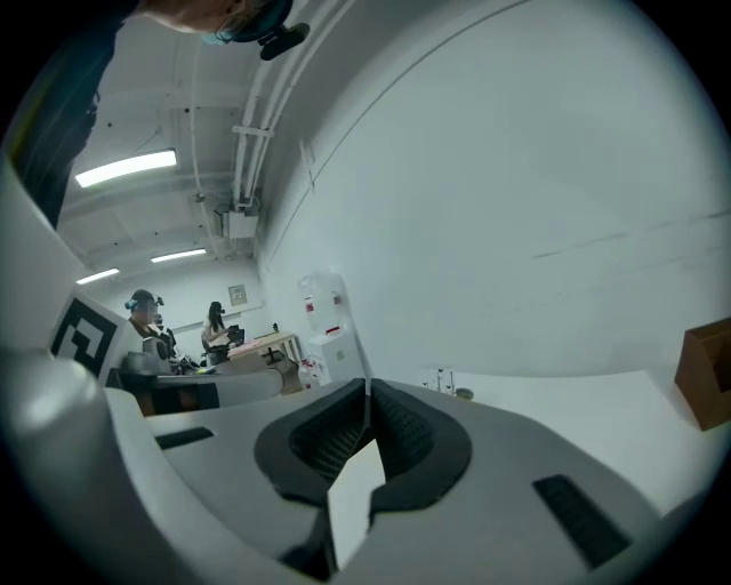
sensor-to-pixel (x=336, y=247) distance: 4.1 ft.
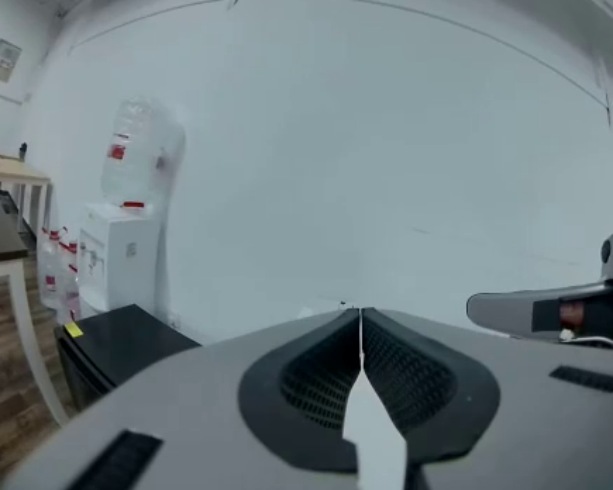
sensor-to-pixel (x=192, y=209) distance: 3.2 ft.
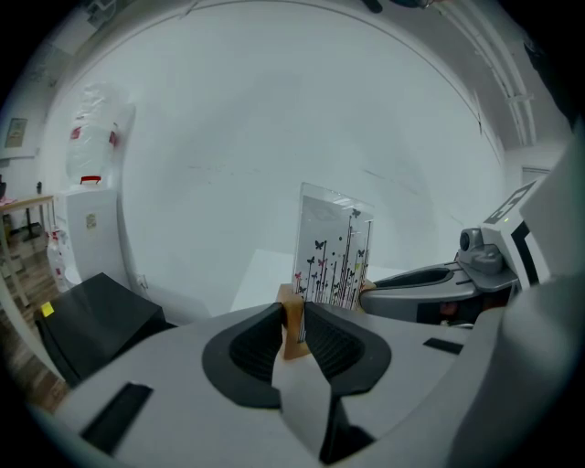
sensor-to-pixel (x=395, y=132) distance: 1.4 ft.
